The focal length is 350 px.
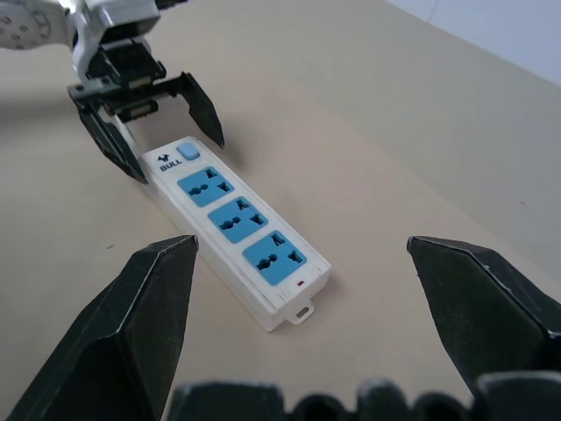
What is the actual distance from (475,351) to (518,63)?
2.201 ft

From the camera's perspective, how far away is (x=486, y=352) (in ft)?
0.23

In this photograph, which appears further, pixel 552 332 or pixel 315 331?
pixel 315 331

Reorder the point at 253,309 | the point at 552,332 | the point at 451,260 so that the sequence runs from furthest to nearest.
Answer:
the point at 253,309
the point at 451,260
the point at 552,332

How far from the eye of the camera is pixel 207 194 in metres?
0.27

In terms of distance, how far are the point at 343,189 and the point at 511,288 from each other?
28.3cm

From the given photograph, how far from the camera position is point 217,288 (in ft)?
0.83

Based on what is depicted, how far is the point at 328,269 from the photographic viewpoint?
0.791 ft

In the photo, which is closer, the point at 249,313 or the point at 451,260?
the point at 451,260

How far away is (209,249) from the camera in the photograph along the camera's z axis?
248 mm

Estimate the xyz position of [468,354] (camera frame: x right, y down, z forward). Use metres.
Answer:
(0.043, 0.032, 0.075)

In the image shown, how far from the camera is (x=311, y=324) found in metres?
0.24

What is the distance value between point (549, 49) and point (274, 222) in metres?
0.57

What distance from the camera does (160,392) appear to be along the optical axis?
7.0 cm

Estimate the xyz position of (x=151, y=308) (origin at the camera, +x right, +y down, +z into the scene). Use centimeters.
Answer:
(-2.4, 1.9, 6.7)

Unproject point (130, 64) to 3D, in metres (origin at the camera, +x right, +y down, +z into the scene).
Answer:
(-0.118, -0.118, 0.278)

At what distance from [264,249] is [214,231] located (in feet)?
0.13

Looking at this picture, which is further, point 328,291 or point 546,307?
point 328,291

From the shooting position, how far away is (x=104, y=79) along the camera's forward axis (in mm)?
286

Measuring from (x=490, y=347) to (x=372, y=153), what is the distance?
1.122ft

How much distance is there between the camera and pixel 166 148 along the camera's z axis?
0.985 ft

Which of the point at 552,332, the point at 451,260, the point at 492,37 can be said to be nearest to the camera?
the point at 552,332

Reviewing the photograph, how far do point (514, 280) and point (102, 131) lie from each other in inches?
11.43
